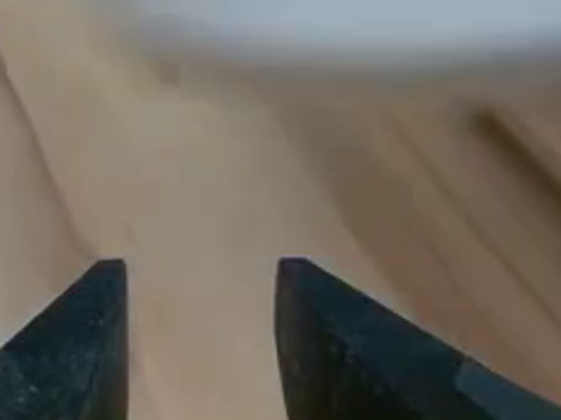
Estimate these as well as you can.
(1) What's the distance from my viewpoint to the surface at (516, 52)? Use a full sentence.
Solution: In camera coordinates, the surface at (516, 52) has a depth of 8.1 inches.
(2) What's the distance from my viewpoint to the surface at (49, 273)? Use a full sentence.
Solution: In camera coordinates, the surface at (49, 273) has a depth of 13.5 inches.
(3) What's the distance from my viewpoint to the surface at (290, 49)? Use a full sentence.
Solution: In camera coordinates, the surface at (290, 49) has a depth of 8.8 inches.
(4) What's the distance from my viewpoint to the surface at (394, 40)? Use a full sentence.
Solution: In camera coordinates, the surface at (394, 40) has a depth of 8.5 inches.
